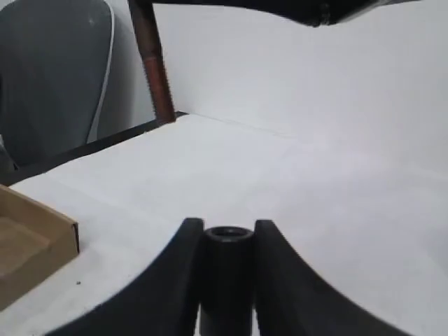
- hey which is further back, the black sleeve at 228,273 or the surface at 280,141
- Farther: the surface at 280,141
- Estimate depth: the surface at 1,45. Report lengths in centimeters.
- 102 centimeters.
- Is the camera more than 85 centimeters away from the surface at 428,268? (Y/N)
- N.
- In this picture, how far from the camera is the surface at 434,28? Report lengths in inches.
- That's 20 inches.
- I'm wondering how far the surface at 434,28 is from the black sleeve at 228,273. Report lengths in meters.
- I get 0.56 meters.
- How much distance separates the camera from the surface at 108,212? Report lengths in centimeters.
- I'd say 47 centimeters.
